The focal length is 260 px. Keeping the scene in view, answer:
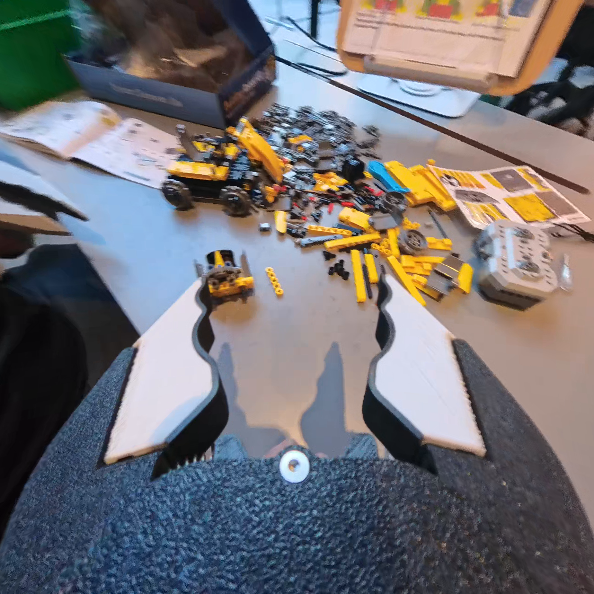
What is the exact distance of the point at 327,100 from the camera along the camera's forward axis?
538 millimetres

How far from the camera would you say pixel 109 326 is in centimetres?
36.3

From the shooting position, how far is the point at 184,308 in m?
0.10

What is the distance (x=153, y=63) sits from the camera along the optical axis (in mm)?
451

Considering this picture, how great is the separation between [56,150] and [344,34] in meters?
0.51

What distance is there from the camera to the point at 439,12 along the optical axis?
16.36 inches

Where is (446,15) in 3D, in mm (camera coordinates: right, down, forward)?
(235, -441, 414)

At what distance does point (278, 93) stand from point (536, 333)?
61.6 cm

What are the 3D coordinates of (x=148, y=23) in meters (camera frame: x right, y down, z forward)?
(-0.258, -0.474, 0.458)

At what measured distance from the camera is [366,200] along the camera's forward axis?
0.36m

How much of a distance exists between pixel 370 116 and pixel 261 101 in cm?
21.9

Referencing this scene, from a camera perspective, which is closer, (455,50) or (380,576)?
(380,576)

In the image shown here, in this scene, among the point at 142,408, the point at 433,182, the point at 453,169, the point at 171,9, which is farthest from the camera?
the point at 171,9

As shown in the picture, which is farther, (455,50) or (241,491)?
(455,50)

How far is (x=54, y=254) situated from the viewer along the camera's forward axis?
0.39 metres

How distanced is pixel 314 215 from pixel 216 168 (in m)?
0.14

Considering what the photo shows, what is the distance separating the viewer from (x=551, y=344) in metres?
0.26
